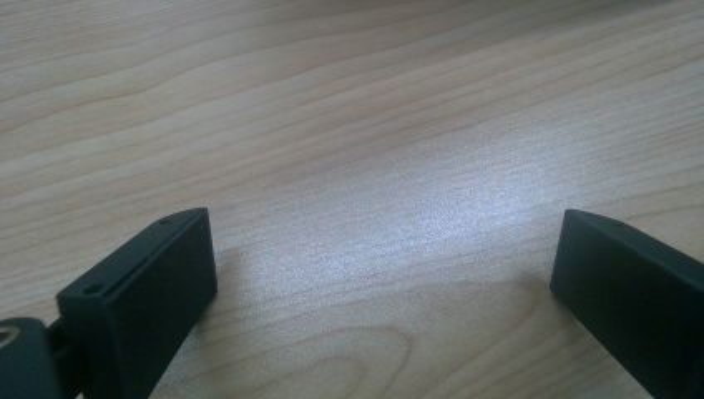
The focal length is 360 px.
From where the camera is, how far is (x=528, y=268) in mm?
131

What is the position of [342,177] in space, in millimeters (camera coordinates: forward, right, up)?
(148, -4, 9)

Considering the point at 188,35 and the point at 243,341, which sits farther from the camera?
the point at 188,35

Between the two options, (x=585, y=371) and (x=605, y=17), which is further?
(x=605, y=17)

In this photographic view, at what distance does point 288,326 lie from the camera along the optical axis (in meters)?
0.124

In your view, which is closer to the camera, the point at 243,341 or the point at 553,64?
the point at 243,341

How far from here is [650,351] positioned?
0.237ft

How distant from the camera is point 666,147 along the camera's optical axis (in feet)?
0.491

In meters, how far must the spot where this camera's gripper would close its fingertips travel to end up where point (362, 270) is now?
0.026

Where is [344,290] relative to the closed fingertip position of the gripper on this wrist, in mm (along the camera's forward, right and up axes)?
(15, -12, -25)

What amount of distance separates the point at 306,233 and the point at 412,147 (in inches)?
2.29

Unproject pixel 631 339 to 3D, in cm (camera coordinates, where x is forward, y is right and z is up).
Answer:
(7.6, 6.0, -3.0)

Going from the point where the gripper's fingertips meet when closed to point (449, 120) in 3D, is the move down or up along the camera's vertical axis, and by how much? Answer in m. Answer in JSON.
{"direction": "up", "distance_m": 0.043}

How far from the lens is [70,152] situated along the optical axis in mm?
154

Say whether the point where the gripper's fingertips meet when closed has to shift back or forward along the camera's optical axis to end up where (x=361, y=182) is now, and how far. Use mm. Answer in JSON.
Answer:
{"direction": "forward", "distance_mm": 34}

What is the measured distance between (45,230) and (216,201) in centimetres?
6.7

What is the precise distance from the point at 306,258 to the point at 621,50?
180 mm

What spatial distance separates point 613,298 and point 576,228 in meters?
0.018

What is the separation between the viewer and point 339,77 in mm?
173

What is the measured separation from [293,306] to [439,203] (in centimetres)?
6.8

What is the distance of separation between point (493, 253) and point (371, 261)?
4.6 cm

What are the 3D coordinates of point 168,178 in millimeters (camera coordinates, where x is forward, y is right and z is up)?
(149, -76, 9)

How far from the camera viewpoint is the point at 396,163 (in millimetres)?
150

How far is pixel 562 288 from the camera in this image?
10.7 cm

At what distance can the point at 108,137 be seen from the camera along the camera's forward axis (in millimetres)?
159
